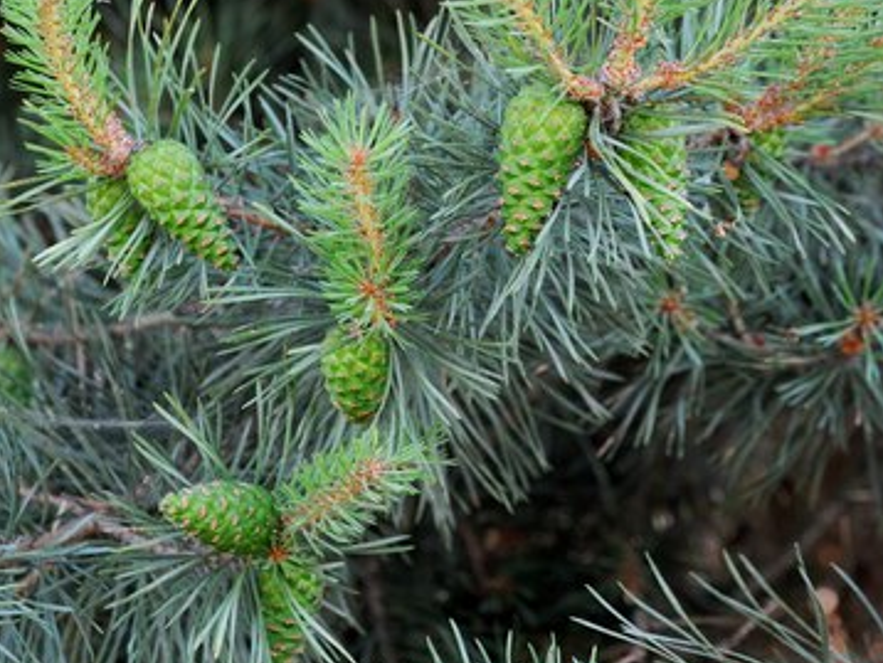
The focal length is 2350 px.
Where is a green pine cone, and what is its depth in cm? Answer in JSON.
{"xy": [536, 158], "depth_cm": 60.5}
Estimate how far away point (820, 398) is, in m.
0.80
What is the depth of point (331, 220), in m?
0.62
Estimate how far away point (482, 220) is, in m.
0.66
